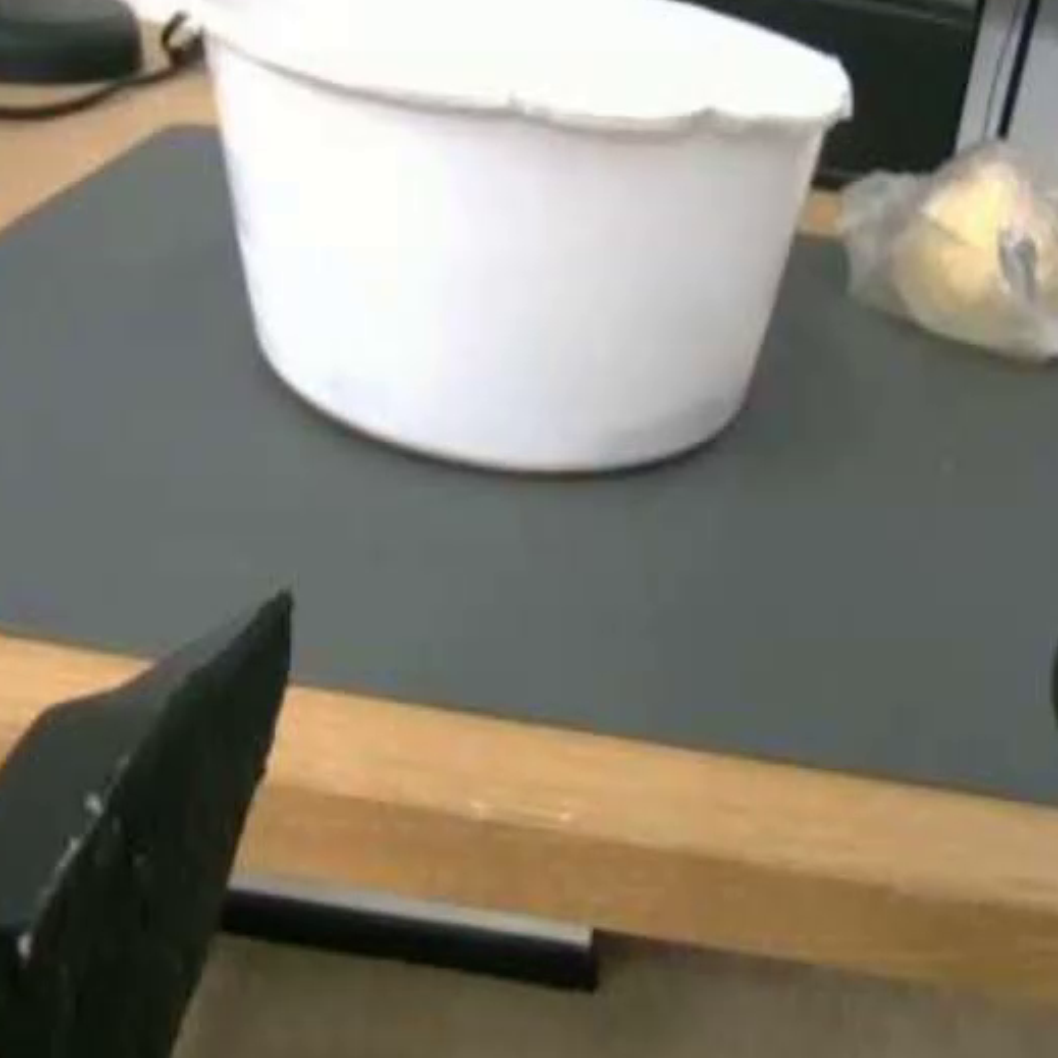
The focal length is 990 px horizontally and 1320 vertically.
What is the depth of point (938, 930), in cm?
23.9
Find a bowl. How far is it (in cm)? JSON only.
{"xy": [510, 249], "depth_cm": 28.7}
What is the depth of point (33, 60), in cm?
58.9
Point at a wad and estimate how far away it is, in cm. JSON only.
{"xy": [969, 249], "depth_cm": 45.2}
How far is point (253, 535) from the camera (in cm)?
28.7
